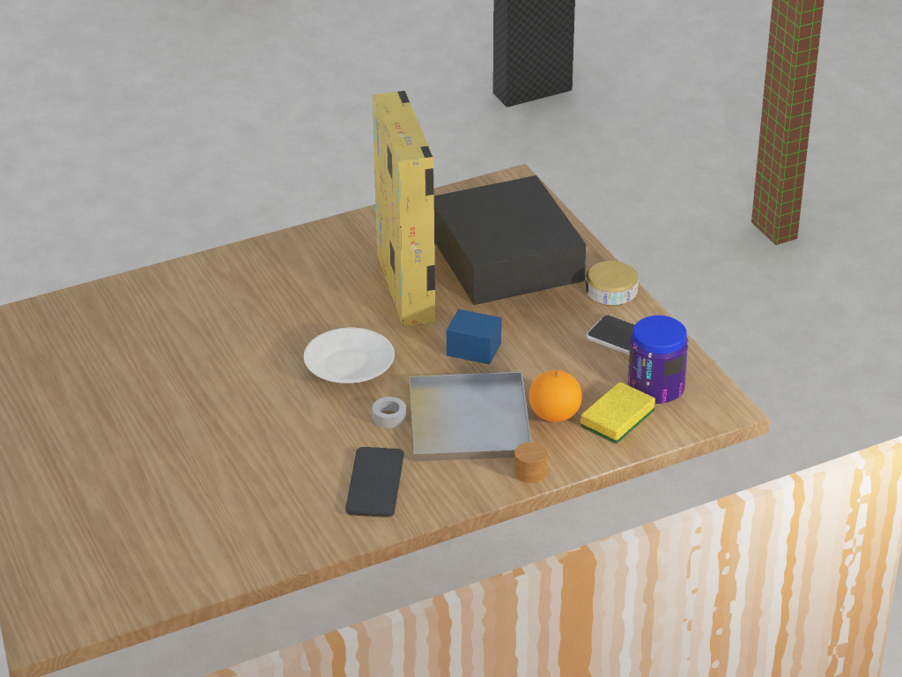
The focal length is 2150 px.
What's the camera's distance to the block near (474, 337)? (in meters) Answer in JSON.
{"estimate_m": 3.33}
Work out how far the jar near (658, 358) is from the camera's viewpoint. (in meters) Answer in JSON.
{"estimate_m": 3.22}
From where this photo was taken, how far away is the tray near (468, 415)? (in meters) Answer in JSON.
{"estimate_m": 3.25}
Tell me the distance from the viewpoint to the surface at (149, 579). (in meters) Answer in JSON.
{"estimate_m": 2.98}
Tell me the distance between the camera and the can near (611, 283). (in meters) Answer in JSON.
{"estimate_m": 3.47}
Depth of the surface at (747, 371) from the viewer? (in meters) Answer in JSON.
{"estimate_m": 4.68}
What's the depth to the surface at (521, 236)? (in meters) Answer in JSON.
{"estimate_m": 3.50}
